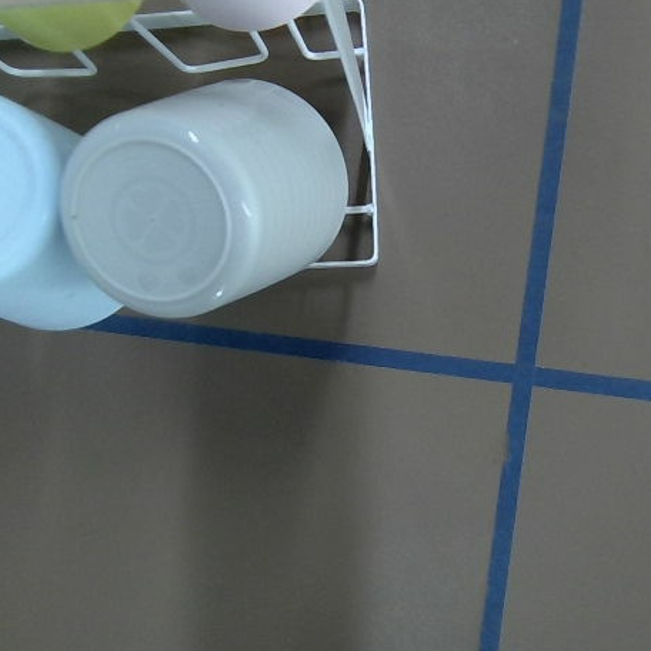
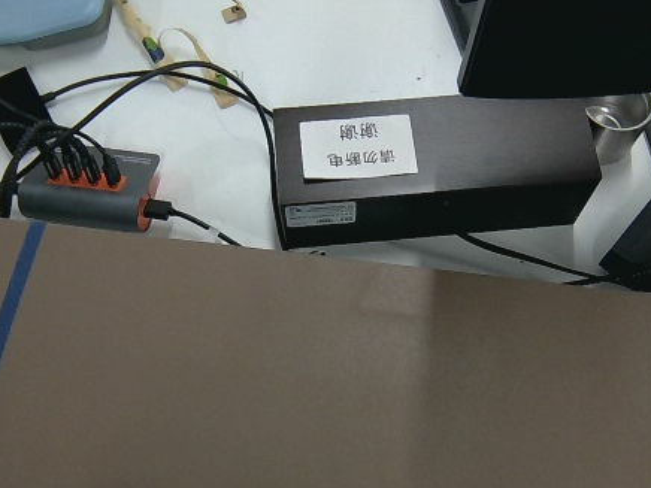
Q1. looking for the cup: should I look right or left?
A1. Right

